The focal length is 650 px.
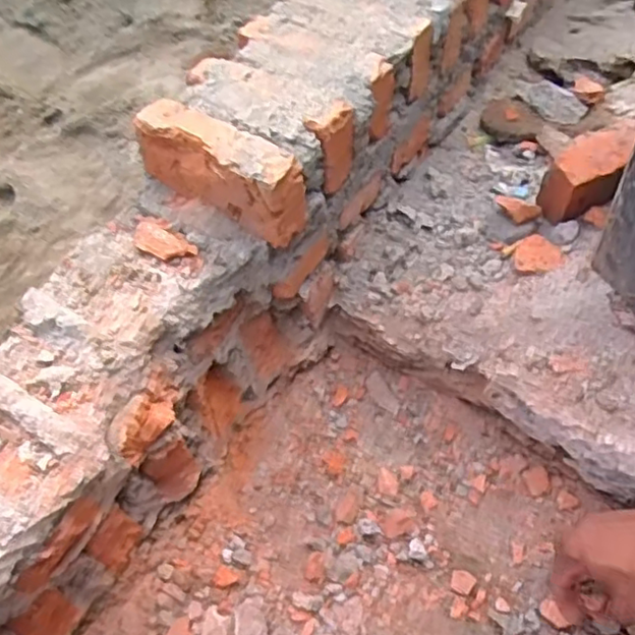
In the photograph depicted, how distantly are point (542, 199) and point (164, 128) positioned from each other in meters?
0.39

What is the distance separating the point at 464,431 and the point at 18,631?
440mm

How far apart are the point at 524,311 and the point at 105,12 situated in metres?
0.82

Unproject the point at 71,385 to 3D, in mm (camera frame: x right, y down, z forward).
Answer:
(-189, 52, 503)

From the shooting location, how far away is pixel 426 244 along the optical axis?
699 millimetres

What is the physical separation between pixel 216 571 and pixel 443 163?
50.3cm

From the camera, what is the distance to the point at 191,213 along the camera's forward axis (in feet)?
1.88

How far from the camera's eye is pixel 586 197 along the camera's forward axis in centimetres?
64.2

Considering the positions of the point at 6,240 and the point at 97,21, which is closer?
the point at 6,240

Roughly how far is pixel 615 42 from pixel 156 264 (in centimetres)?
69.1

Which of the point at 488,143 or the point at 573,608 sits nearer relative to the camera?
the point at 573,608

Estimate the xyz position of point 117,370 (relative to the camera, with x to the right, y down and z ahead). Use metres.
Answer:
(-0.159, 0.042, 0.519)

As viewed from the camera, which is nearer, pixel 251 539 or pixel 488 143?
pixel 251 539

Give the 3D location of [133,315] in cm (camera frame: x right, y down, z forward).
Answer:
(-15.1, -0.1, 53.7)

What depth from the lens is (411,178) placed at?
2.461 ft

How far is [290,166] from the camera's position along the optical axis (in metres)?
0.52

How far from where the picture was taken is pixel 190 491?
0.63 meters

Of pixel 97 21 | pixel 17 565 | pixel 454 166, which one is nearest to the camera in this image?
pixel 17 565

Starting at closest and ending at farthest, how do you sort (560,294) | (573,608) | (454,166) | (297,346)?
1. (573,608)
2. (560,294)
3. (297,346)
4. (454,166)

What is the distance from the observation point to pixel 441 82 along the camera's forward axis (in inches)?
27.66

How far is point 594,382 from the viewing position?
0.58 m

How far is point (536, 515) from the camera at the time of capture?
64.0 cm

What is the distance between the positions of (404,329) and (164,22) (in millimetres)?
619
